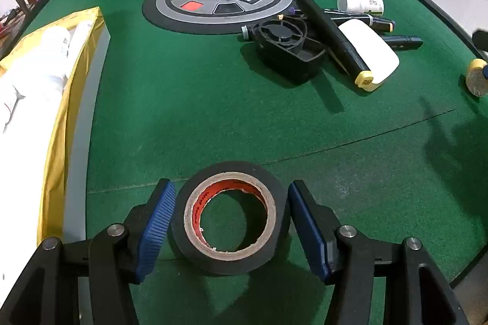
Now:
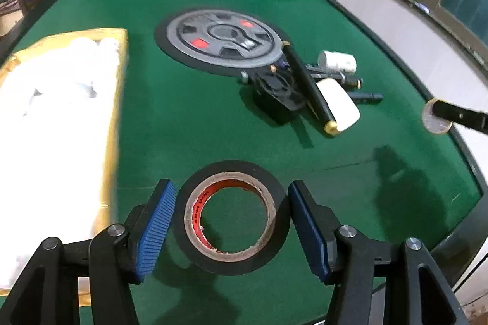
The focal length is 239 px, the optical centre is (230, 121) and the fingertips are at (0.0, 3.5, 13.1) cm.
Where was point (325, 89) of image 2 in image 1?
[350, 32]
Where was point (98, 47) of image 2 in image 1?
[72, 33]
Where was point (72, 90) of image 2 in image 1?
[48, 85]
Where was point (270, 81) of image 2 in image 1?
[276, 31]
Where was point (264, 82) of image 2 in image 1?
[267, 32]
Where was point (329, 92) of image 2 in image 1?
[356, 36]
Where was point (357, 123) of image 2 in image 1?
[397, 72]
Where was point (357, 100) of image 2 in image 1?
[392, 45]
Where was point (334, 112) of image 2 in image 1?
[366, 60]
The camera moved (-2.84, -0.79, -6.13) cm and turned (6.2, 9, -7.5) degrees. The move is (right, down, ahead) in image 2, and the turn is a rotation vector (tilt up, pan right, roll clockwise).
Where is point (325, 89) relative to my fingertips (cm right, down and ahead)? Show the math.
Same point in image 1: (350, 32)
Lens distortion: too large to triangulate
Depth: about 26.5 cm
Right of the camera: about 11.2 cm
Down from the camera: about -3.7 cm
Offset = (right, down, depth) - fingertips = (11.2, -3.7, 26.5) - (0.0, 3.5, 13.1) = (11.2, -7.2, 13.4) cm
Between the fingers? no
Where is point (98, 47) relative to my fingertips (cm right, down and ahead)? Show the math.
Same point in image 1: (72, 33)
Lens distortion: too large to triangulate
Depth: about 24.4 cm
Right of the camera: about -15.8 cm
Down from the camera: about -8.8 cm
Offset = (right, down, depth) - fingertips = (-15.8, -8.8, 24.4) - (0.0, 3.5, 13.1) = (-15.8, -12.3, 11.3) cm
Between the fingers? no
